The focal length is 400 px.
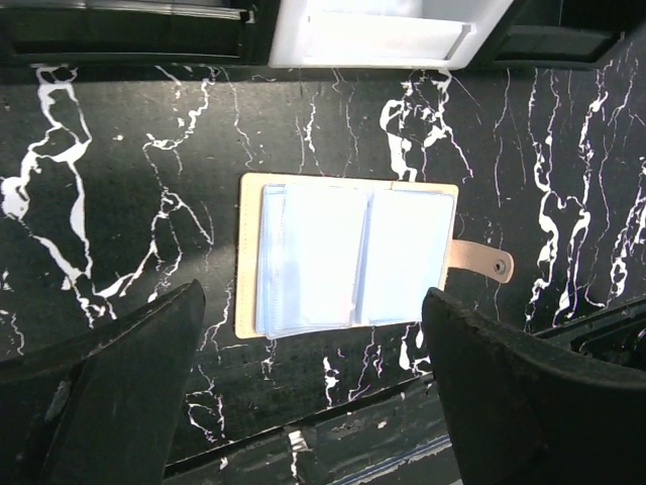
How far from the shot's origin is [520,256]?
33.3 centimetres

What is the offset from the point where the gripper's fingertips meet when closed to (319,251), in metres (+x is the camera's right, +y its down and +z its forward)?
(0.004, -0.015, 0.105)

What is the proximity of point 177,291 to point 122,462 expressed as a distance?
55mm

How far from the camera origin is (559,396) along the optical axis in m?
0.066

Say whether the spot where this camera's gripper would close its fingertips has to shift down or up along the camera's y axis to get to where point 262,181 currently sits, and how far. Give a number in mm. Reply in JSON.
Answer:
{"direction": "up", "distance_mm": 56}

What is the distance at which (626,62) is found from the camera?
0.325m

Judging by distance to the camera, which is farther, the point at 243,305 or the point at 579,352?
the point at 579,352

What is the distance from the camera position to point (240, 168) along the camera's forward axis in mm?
229

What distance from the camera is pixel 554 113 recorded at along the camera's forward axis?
0.309 m

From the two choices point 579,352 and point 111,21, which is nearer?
point 111,21

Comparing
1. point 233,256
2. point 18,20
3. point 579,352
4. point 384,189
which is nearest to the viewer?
point 18,20

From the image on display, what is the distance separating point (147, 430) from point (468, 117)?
272 mm

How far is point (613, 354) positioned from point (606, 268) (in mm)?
102

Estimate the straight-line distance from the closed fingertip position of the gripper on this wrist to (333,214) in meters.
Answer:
0.111

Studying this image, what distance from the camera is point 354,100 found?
9.65 inches

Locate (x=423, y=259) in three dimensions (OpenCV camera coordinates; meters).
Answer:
(0.076, 0.010, 0.281)

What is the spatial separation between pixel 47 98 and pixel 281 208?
12.9cm

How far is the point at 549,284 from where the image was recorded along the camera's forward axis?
0.356 metres

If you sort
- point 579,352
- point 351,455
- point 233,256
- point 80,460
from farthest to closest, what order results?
point 579,352
point 351,455
point 233,256
point 80,460

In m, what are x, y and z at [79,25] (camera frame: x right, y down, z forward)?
(-0.096, -0.088, 0.158)

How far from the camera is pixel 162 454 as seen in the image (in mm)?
112

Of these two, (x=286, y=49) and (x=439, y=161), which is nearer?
(x=286, y=49)

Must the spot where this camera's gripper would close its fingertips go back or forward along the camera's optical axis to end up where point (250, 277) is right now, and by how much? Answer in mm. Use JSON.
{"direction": "forward", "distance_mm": 95}

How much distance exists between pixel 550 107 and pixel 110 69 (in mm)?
307

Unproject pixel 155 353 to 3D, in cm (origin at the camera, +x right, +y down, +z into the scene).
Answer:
(-4.4, 2.9, 10.7)

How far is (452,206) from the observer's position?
283 millimetres
